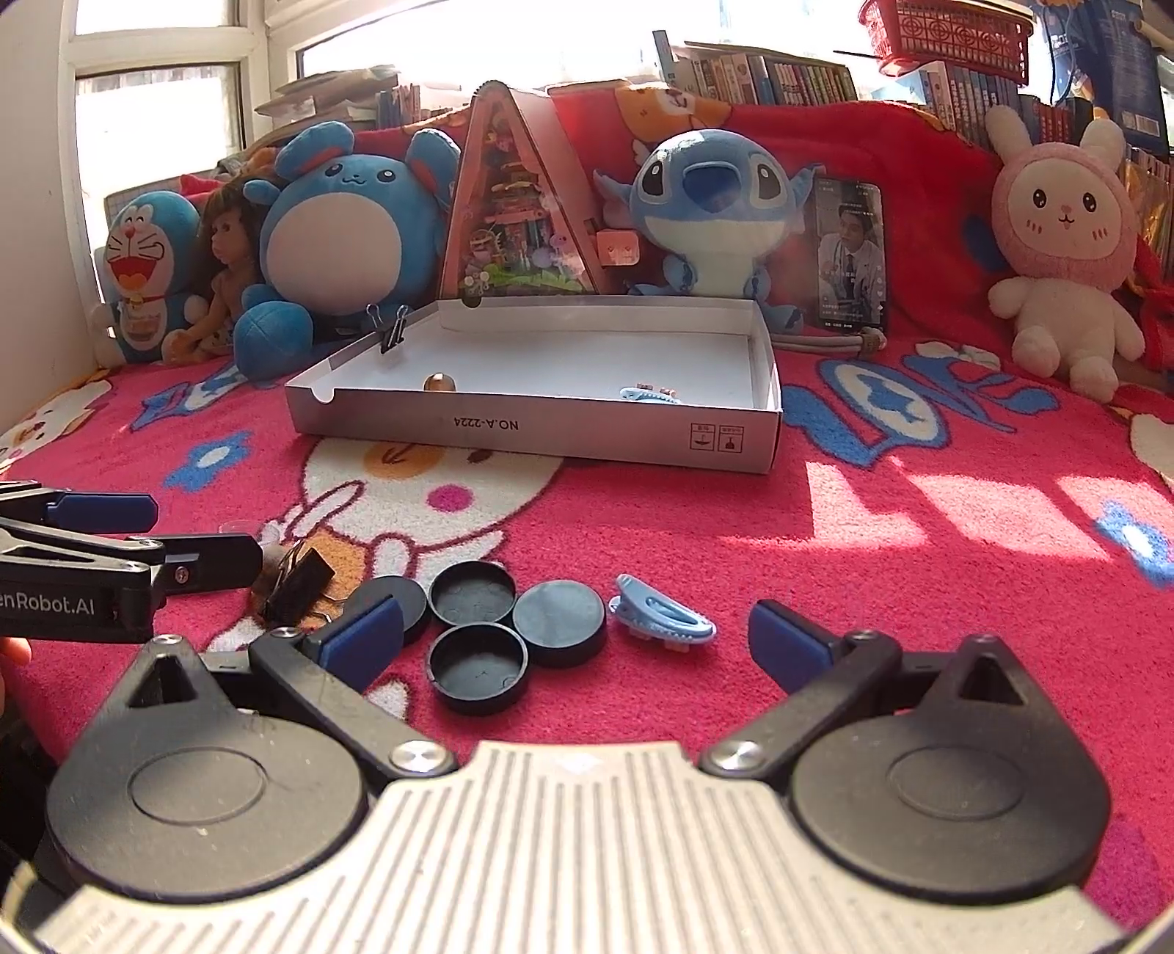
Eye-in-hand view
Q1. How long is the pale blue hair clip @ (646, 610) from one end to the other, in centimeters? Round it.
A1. About 3 cm

